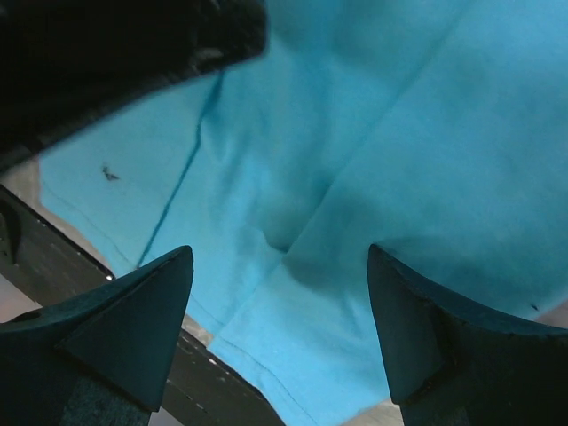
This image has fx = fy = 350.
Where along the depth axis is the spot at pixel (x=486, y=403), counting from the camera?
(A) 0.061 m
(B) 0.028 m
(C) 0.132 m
A
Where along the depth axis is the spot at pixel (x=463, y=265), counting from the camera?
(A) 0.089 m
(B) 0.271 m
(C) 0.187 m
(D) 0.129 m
D
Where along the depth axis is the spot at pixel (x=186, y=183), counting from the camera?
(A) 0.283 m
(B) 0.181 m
B
